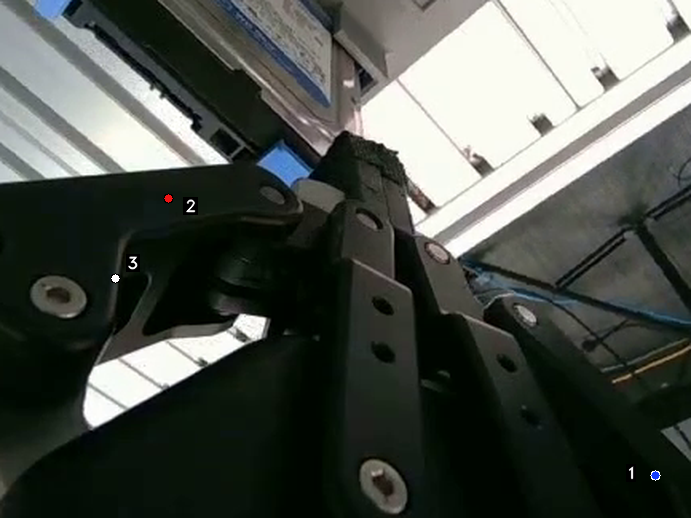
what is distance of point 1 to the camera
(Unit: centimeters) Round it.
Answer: 9
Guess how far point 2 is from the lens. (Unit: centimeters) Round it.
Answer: 10
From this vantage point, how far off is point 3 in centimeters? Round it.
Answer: 8
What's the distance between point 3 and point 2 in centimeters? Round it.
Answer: 2
